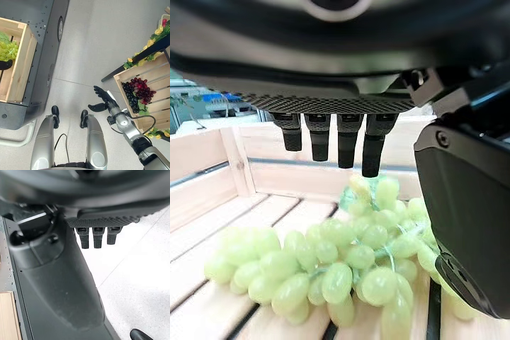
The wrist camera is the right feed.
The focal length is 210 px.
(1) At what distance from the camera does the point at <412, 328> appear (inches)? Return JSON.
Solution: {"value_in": 6.2}
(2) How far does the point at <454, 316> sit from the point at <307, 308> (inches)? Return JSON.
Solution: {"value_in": 4.4}
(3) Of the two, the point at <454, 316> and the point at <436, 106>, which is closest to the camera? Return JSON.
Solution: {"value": "point at <436, 106>"}
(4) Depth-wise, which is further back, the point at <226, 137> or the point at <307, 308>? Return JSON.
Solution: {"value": "point at <226, 137>"}
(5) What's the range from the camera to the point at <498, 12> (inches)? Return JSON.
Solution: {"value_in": 1.7}
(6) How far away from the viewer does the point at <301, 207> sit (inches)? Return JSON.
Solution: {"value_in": 13.6}
